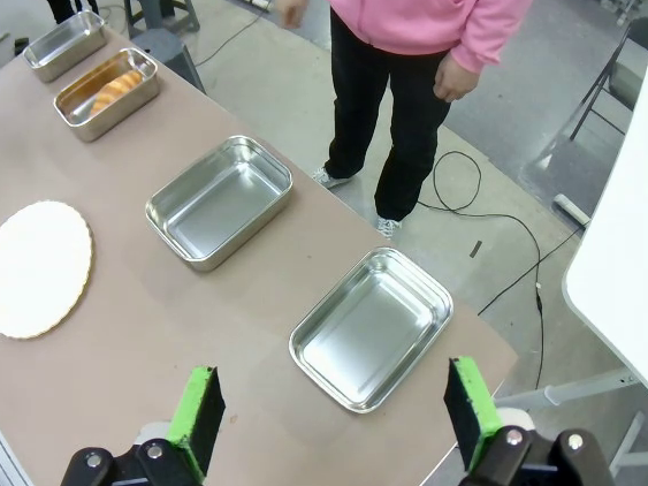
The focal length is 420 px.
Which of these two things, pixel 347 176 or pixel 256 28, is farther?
pixel 256 28

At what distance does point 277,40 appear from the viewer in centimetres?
213.9

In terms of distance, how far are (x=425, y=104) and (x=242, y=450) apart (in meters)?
0.913

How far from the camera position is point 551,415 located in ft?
4.317

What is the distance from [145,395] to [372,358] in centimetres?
29.0

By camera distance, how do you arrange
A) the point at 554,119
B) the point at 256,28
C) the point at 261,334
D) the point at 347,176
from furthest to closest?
1. the point at 256,28
2. the point at 554,119
3. the point at 347,176
4. the point at 261,334

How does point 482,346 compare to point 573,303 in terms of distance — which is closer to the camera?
point 482,346

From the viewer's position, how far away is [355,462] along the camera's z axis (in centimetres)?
44.6

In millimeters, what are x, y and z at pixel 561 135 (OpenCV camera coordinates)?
(1277, -588, 1942)

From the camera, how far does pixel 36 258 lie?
52.5 cm

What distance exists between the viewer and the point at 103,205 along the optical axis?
58.0cm

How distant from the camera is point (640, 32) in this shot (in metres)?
1.302

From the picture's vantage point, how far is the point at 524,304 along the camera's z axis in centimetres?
151.1

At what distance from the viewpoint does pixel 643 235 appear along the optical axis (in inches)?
24.53

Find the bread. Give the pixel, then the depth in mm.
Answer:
(114,89), 651 mm

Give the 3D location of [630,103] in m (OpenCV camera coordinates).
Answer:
(1.524, -0.709, 1.589)

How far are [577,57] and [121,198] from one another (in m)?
2.966

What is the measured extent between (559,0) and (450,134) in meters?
2.233
